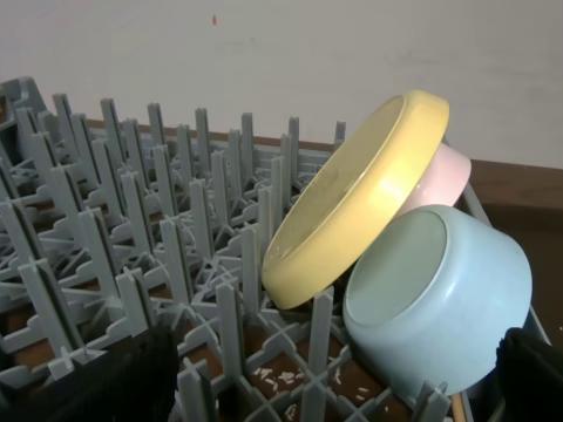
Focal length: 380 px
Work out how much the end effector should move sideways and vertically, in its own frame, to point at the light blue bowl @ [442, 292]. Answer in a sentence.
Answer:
It's 5.2 cm right and 4.8 cm down in the gripper's frame.
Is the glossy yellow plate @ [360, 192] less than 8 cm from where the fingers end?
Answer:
no
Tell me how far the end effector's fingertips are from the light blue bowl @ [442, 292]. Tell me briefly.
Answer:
Something like 10.9 cm.
